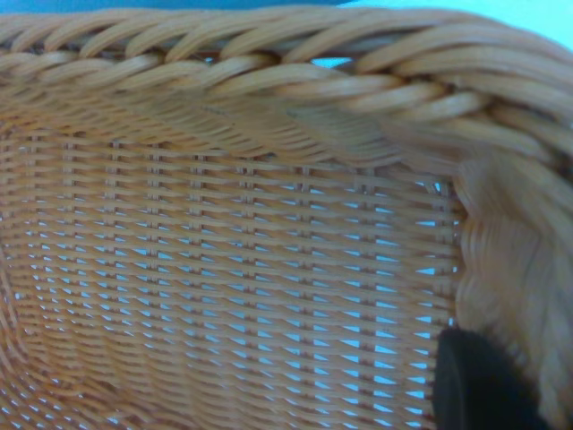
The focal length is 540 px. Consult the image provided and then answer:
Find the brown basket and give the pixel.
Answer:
[223, 269]

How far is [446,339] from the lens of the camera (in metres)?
0.12

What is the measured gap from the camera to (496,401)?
0.09 m

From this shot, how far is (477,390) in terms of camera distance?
9.6 cm

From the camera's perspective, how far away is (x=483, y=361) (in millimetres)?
105

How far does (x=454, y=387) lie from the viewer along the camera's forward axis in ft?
0.34
